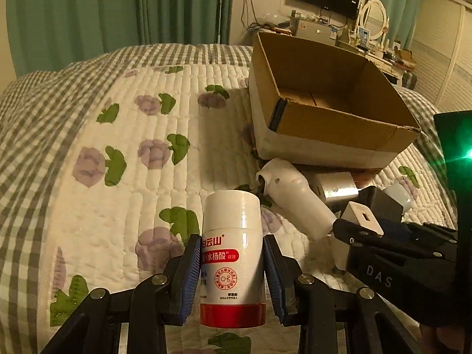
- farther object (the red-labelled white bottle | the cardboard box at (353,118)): The cardboard box
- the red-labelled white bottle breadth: 31 mm
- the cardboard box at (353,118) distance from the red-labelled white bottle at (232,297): 187 mm
